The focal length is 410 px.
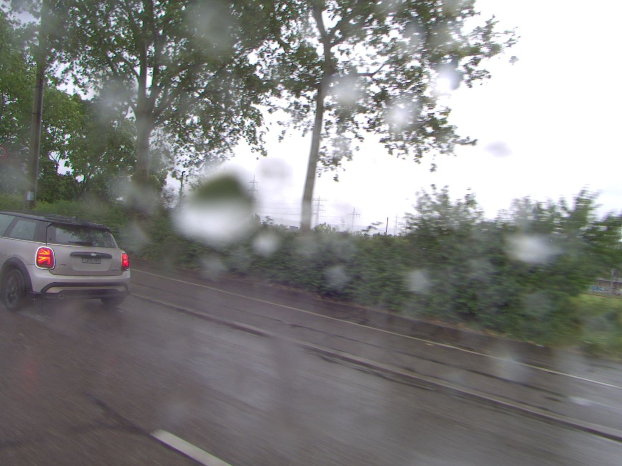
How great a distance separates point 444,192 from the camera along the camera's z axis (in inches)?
379

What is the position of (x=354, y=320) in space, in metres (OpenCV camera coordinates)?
(0.92, 1.76, 8.49)

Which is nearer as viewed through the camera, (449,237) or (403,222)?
(449,237)

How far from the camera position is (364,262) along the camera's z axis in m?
10.3

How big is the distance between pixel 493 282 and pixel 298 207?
6036 mm

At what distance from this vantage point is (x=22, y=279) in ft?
18.7

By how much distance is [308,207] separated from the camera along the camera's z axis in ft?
41.3

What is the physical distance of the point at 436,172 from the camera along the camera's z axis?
41.1 feet

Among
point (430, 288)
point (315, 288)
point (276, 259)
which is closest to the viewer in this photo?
point (430, 288)

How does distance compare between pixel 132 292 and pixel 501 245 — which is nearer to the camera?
pixel 132 292

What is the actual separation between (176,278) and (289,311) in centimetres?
419

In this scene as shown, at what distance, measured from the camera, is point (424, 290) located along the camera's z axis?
9425 mm

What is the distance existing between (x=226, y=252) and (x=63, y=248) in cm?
693

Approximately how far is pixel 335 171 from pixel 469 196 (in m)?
7.16

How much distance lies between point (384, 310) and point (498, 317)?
259 centimetres

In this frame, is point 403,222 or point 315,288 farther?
point 403,222

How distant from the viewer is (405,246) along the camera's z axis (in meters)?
10.9

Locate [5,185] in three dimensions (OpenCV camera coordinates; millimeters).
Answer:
(-22876, -3425, 30661)

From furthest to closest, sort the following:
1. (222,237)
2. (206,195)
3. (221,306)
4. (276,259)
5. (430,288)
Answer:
(206,195) > (222,237) > (276,259) > (430,288) > (221,306)

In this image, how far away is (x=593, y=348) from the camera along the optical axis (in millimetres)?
7748

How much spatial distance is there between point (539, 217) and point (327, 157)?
29.0ft

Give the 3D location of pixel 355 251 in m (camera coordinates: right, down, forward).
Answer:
(1.19, 0.49, 10.78)

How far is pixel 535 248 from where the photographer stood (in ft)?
28.4
